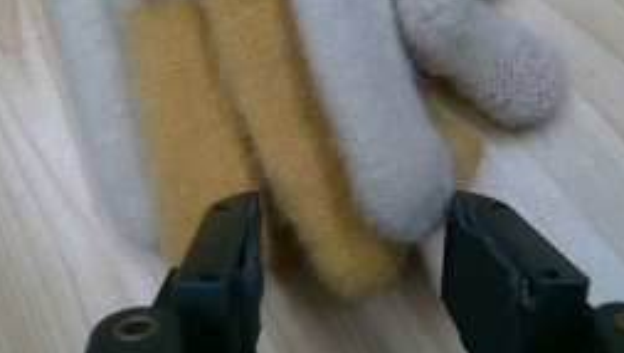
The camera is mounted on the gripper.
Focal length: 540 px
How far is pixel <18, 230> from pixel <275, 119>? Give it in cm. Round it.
approx. 7 cm

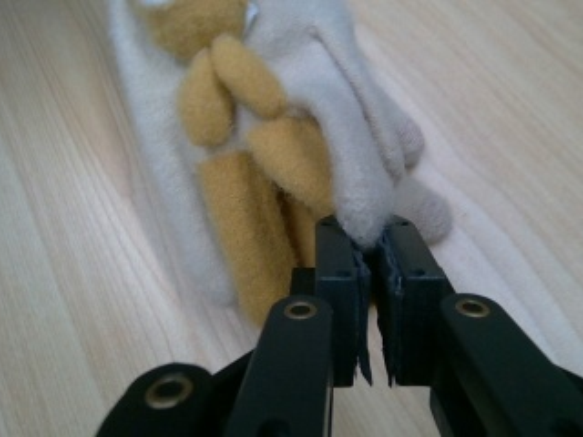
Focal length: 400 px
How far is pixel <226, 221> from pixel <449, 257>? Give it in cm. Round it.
approx. 9 cm

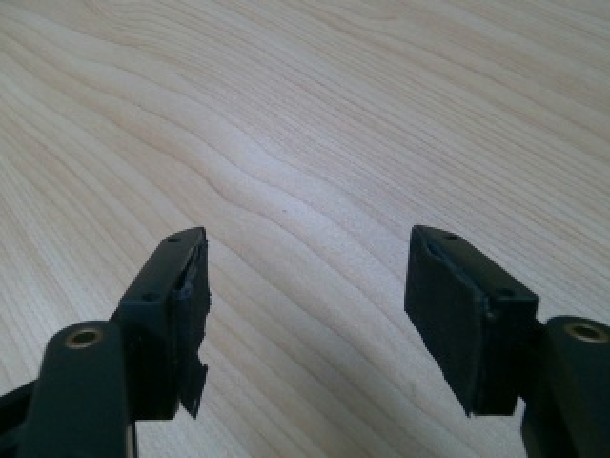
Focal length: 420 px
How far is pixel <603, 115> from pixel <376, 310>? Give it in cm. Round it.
approx. 12 cm

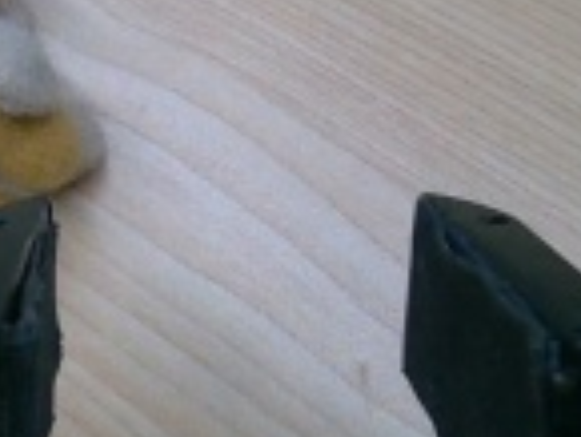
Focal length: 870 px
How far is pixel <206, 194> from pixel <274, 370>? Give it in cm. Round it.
approx. 4 cm

